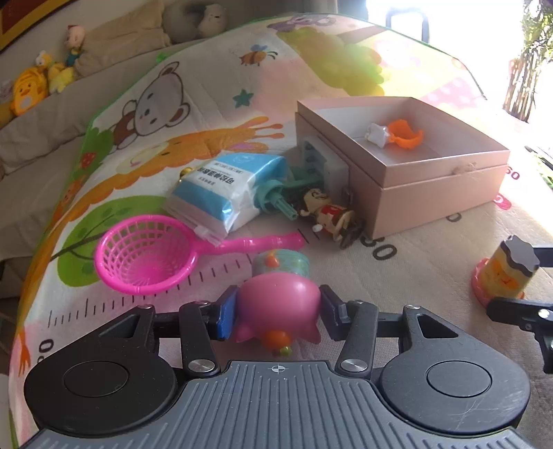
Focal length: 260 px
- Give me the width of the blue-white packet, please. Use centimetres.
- 6.8 cm
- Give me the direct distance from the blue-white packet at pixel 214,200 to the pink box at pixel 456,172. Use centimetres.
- 21.0 cm
